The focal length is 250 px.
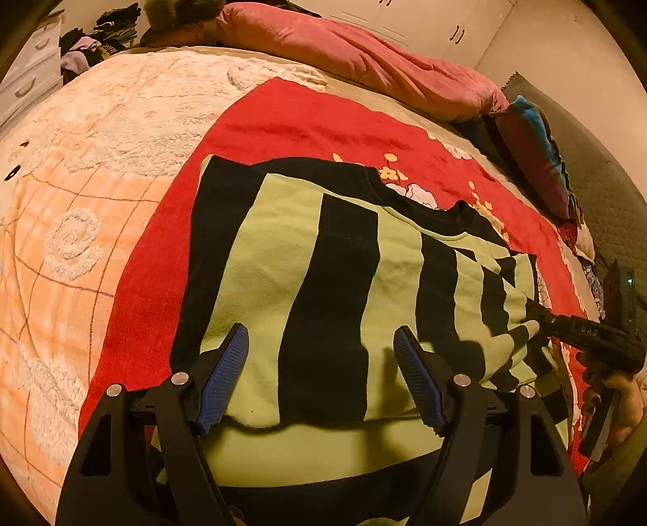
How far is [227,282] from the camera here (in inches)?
4.53

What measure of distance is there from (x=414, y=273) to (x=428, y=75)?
0.70 metres

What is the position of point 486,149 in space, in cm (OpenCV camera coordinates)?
(54.8, -39.1, 62.4)

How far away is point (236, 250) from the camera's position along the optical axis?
122 millimetres

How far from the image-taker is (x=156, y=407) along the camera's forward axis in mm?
55

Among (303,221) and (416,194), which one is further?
(416,194)

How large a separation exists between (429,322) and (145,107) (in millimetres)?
399

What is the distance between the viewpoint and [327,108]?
29.5 cm

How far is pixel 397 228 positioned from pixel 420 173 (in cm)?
16.3

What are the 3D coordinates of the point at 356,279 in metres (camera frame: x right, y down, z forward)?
(0.021, 0.007, 0.147)

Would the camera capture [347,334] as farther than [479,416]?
Yes

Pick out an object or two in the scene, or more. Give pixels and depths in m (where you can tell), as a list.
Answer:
- peach fleece blanket (81, 182)
- dark cushion (534, 154)
- white dresser (28, 77)
- red floral blanket (303, 126): 0.243 m
- pink pillow (364, 53)

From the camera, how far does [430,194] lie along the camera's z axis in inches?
11.06

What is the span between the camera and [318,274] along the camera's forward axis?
5.36 inches

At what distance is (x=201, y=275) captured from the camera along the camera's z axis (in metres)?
0.12

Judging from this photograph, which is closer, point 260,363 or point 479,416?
point 479,416

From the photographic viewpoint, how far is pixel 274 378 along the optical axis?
0.355 ft

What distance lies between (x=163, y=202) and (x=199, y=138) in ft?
0.33
